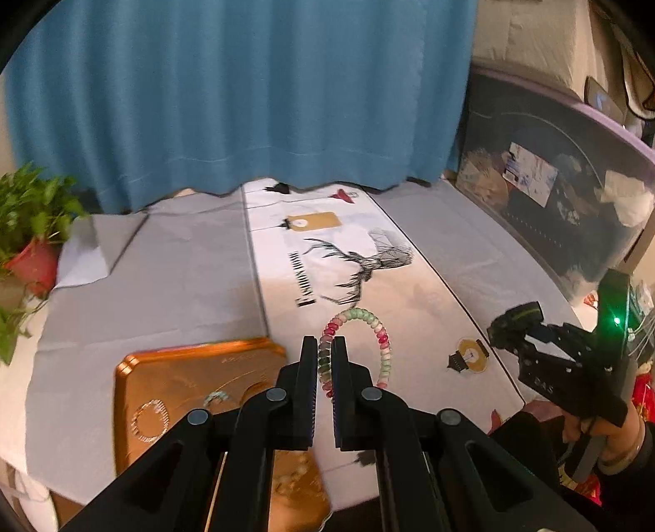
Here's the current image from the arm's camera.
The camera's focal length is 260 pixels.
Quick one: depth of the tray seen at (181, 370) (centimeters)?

28.3

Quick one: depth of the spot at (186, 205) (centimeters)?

57.0

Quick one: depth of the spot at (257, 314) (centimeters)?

36.5

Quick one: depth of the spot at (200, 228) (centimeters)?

51.1

